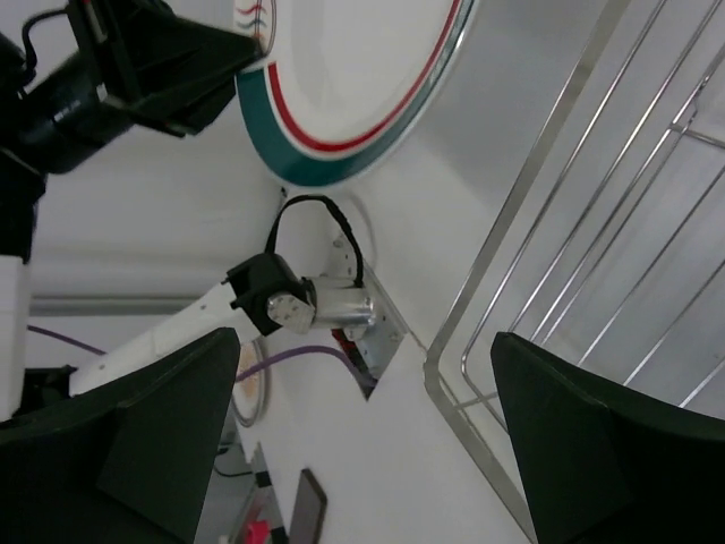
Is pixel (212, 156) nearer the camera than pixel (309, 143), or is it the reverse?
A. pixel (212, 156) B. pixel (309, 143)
B
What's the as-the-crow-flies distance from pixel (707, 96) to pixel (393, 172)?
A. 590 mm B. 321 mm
B
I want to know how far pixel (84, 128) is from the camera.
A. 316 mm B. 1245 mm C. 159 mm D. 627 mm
A
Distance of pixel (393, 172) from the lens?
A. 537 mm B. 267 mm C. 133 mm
A
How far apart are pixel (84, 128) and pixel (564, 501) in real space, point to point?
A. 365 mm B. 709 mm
A
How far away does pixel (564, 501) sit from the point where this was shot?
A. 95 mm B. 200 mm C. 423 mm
A
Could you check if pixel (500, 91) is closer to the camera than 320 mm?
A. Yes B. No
B
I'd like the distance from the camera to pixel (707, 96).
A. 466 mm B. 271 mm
B
